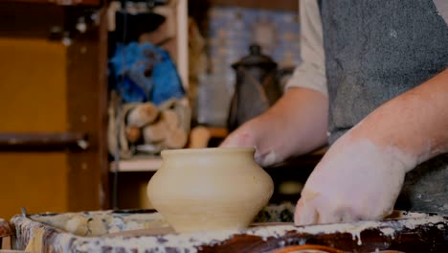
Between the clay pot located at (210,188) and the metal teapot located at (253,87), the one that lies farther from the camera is the metal teapot.
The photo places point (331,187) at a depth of 121 centimetres.
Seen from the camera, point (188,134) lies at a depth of 225 centimetres.
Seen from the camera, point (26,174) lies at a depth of 244 centimetres.
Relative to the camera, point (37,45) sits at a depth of 246 centimetres.
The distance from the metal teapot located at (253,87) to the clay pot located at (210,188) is 121 centimetres.
